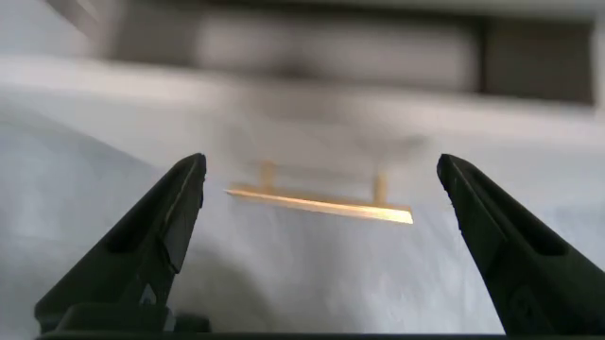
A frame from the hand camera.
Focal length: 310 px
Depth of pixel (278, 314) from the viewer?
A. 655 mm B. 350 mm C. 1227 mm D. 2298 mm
A. 655 mm
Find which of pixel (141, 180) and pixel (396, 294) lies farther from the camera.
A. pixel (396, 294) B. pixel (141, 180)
B. pixel (141, 180)
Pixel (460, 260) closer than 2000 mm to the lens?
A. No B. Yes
B. Yes
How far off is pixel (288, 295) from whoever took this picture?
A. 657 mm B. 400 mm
A. 657 mm
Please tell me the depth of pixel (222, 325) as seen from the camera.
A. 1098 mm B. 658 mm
B. 658 mm
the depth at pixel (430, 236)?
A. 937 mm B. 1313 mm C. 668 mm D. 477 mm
C. 668 mm
